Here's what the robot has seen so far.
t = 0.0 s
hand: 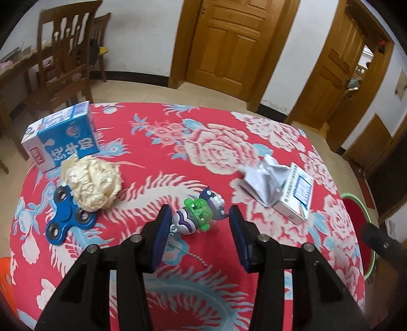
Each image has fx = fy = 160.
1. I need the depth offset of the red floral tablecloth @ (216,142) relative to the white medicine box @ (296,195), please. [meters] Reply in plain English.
0.059 m.
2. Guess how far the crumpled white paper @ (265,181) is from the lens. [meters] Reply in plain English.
Roughly 0.183 m.
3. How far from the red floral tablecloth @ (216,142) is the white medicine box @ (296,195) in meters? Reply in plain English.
Approximately 0.141 m.
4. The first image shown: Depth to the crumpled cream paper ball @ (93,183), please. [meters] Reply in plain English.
0.107 m or so.
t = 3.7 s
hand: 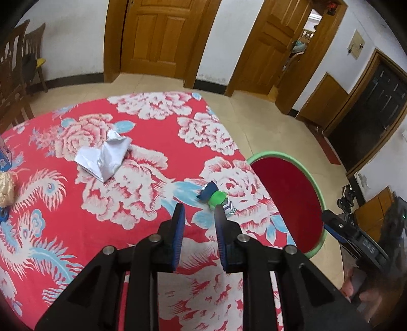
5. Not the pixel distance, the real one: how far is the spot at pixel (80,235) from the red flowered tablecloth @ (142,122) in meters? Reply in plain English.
They're about 0.203 m apart.
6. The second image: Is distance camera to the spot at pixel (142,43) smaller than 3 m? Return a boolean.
true
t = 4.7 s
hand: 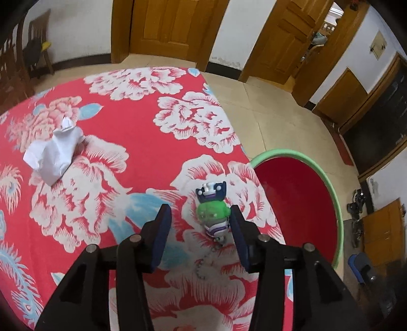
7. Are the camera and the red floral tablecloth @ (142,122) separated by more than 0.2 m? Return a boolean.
false
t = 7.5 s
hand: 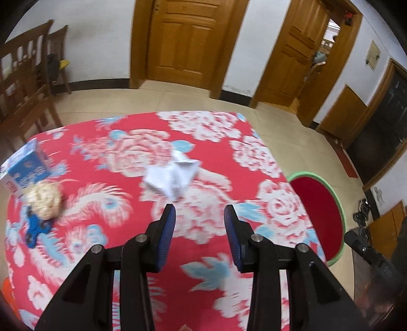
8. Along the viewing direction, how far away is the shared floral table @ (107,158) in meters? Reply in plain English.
Around 0.228 m.
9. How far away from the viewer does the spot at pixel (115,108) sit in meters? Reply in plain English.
1.182 m, roughly.
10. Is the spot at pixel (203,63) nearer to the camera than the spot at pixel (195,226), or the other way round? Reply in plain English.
The spot at pixel (195,226) is closest.
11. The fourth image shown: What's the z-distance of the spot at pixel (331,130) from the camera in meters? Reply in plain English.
It's about 1.741 m away.
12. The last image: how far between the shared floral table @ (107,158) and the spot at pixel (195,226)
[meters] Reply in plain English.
Looks like 0.179 m.
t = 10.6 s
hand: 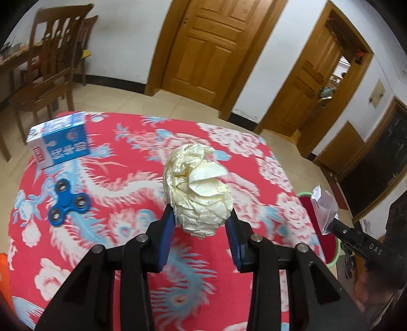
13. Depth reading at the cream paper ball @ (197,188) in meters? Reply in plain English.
That's 0.105 m.
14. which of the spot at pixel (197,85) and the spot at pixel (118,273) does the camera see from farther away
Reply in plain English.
The spot at pixel (197,85) is farther.
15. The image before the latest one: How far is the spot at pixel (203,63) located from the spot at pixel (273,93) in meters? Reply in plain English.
About 1.012 m apart.
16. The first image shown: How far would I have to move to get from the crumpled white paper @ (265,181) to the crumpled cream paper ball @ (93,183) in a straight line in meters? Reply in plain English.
Just about 0.185 m.
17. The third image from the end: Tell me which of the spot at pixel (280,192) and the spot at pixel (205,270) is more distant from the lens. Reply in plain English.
That's the spot at pixel (280,192).
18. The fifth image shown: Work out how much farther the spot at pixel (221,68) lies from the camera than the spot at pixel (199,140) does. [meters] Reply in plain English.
The gap is 1.139 m.
